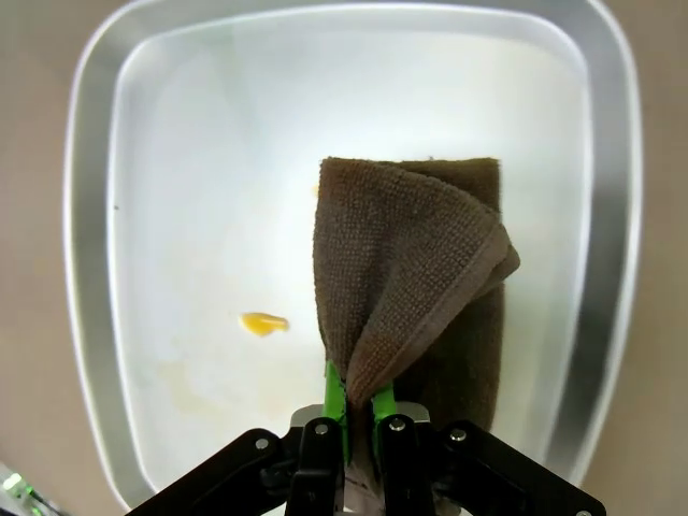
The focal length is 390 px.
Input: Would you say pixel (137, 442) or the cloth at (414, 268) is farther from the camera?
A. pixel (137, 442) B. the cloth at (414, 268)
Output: A. pixel (137, 442)
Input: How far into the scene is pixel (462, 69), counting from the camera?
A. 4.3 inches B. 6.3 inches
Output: B. 6.3 inches
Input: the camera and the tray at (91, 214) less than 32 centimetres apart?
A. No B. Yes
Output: B. Yes
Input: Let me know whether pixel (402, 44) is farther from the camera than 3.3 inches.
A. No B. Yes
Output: B. Yes
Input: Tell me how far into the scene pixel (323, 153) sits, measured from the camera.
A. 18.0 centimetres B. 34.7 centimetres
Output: A. 18.0 centimetres
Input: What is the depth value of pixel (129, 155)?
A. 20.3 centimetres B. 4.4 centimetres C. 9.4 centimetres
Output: A. 20.3 centimetres
